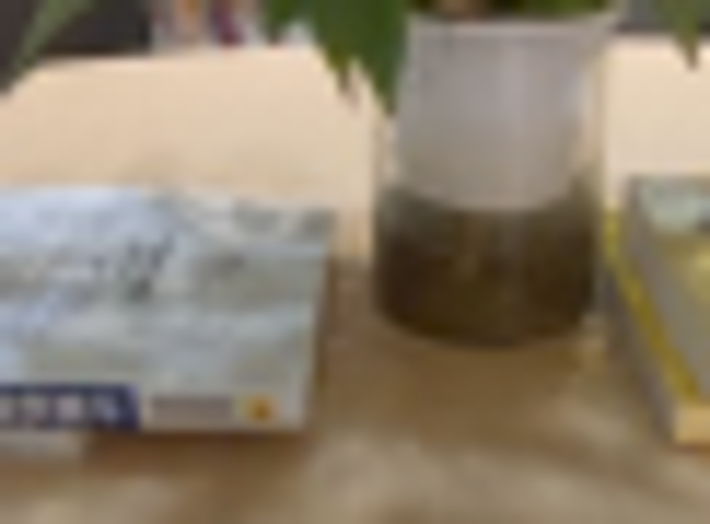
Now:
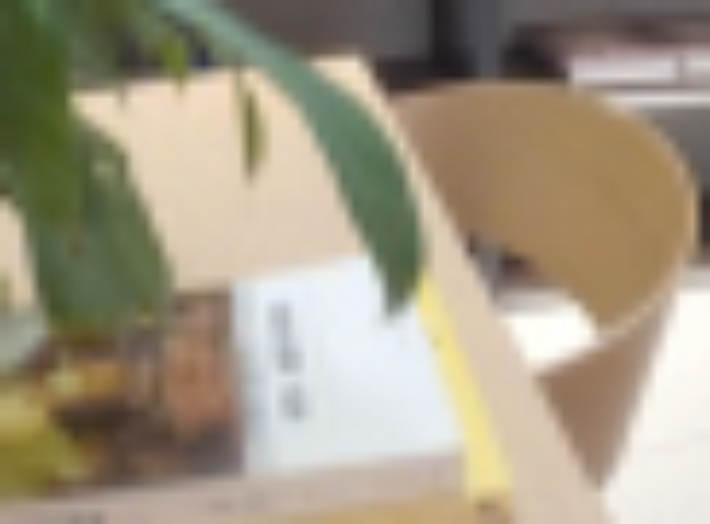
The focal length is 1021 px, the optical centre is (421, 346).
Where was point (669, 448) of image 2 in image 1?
out of view
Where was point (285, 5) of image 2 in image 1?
hidden
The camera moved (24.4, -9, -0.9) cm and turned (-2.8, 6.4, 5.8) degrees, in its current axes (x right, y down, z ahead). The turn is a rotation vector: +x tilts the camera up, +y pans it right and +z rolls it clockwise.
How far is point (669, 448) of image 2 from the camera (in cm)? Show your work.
Same point in image 1: out of view, so can't triangulate
Depth ~ 160.1 cm
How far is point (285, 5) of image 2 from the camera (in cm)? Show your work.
Same point in image 1: hidden, so can't triangulate
Depth ~ 189.0 cm
